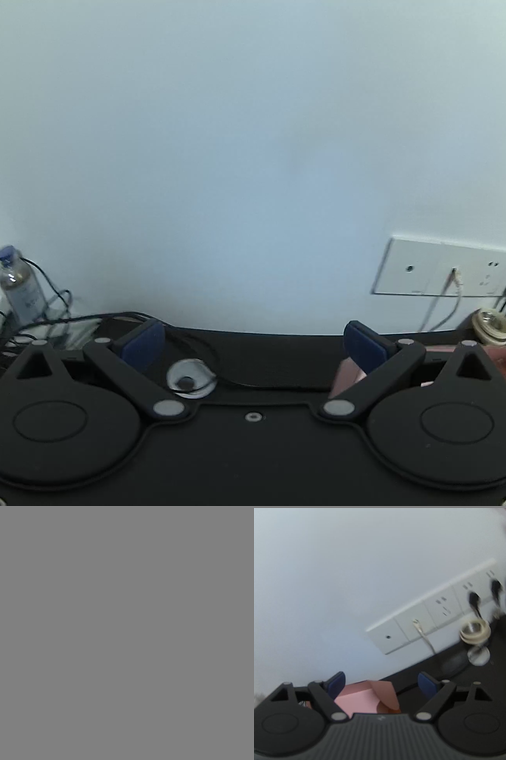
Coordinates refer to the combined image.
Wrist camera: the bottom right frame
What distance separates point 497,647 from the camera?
8.96 inches

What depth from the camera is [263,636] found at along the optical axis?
381mm

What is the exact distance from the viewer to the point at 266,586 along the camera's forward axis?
292mm

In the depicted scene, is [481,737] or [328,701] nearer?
[481,737]

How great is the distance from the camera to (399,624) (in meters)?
0.334

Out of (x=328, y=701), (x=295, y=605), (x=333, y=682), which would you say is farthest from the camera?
(x=295, y=605)

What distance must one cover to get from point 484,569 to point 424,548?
0.508 ft

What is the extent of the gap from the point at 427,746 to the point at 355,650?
1.158ft

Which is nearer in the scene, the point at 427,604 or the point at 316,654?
the point at 427,604

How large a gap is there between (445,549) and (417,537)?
0.064 metres

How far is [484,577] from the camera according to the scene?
254mm

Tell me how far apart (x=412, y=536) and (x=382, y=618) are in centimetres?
19.7

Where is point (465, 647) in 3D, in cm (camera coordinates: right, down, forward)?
(20.3, 3.0, 29.6)

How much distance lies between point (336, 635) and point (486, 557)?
41.9cm

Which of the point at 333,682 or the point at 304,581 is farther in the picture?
the point at 304,581

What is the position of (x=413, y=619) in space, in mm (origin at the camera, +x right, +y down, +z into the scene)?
(78, -32, 325)

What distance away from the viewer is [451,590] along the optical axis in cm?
28.2

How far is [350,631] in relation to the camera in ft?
1.155

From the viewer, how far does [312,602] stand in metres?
0.319

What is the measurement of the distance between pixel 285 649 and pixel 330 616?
0.231 metres

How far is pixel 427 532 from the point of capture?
229 mm

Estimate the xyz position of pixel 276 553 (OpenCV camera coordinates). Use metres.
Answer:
(-0.257, -0.206, 0.248)

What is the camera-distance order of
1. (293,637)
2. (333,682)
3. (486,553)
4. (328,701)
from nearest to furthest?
(328,701) < (333,682) < (486,553) < (293,637)
